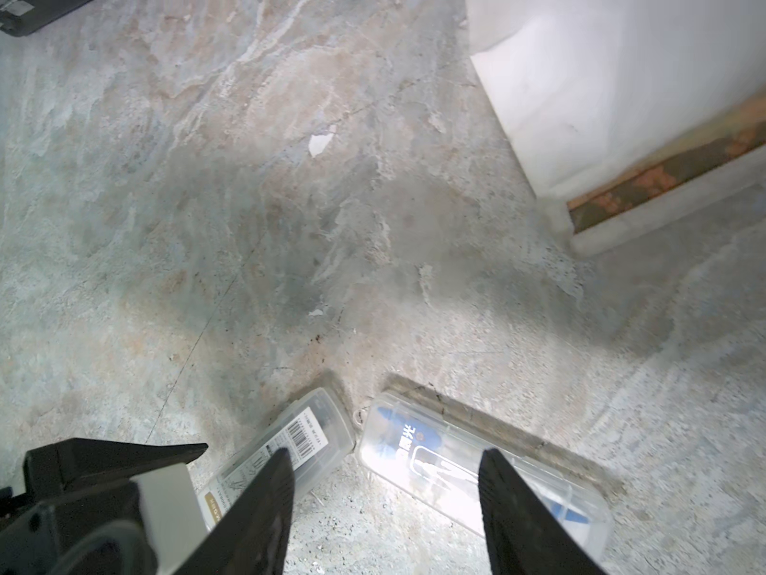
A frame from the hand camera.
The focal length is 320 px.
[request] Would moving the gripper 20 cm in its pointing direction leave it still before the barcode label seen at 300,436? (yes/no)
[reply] No.
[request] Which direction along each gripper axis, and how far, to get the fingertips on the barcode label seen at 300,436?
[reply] Left by 0.049 m, down by 0.079 m and forward by 0.075 m.
